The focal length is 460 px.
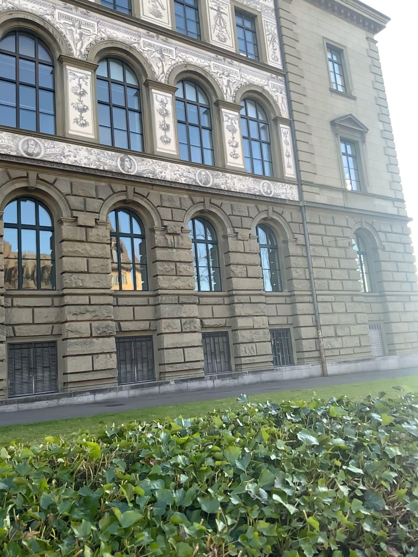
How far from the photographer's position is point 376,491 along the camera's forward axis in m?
1.42

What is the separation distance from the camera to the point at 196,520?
1.09 meters

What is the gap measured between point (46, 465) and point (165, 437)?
1.19ft

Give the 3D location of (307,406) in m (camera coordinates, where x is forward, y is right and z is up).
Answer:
(1.84, 0.39, -0.53)

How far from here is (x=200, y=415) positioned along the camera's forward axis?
1.63m

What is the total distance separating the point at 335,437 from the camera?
162 centimetres

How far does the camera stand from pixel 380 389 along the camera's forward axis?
2.31 meters

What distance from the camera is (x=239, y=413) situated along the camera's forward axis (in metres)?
1.71

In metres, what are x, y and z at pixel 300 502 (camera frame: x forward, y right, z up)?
(1.21, 0.24, -0.60)

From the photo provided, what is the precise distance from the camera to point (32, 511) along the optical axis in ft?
3.32

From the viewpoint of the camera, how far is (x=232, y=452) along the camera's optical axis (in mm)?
1363

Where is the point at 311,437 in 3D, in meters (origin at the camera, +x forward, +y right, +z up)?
(1.55, 0.35, -0.55)

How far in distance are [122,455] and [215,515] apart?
0.36m

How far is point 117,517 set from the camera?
101 cm
